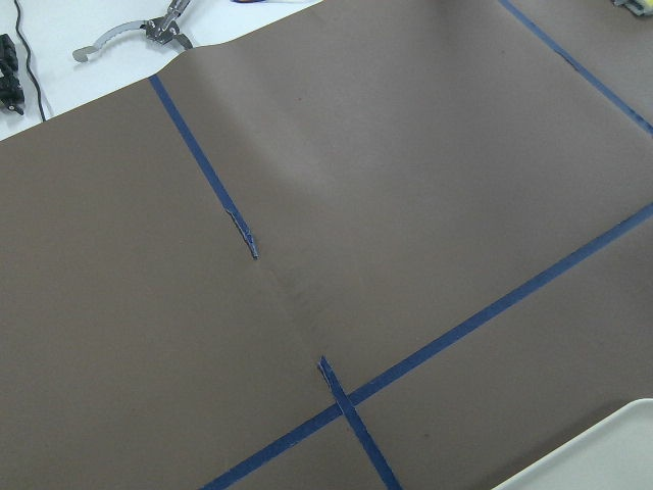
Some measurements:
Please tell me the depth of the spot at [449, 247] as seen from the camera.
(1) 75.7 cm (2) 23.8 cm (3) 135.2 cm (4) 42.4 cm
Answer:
4
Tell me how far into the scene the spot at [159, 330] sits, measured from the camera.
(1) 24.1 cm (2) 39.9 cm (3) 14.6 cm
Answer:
2
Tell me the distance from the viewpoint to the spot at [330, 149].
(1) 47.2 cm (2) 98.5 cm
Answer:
1
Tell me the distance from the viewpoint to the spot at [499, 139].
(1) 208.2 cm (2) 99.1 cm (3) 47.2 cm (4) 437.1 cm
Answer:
3
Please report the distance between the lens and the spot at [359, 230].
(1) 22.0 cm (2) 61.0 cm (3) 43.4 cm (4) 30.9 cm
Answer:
3
